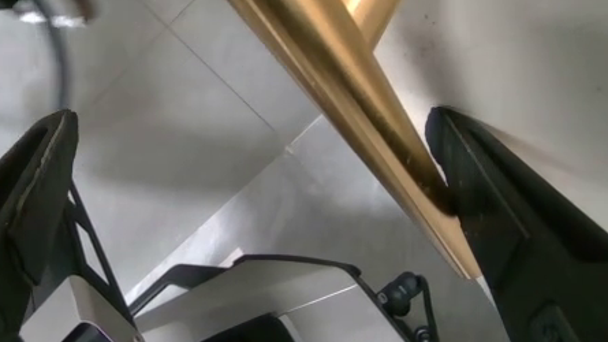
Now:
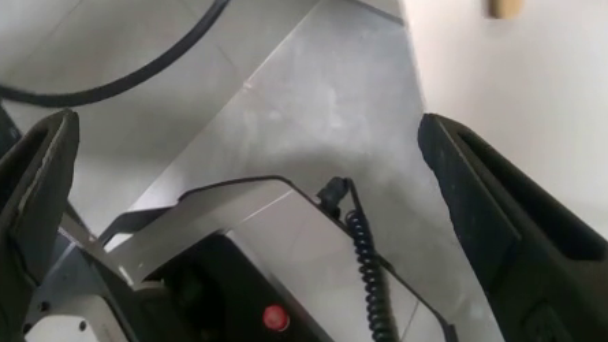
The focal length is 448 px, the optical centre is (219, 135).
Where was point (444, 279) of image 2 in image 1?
out of view
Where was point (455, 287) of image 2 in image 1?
out of view
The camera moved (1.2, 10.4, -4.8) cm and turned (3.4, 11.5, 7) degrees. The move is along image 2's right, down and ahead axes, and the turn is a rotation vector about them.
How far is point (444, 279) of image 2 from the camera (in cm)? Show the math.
Same point in image 1: out of view, so can't triangulate
Depth ≈ 64.8 cm
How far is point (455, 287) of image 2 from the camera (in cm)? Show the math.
Same point in image 1: out of view, so can't triangulate
Depth ≈ 63.6 cm
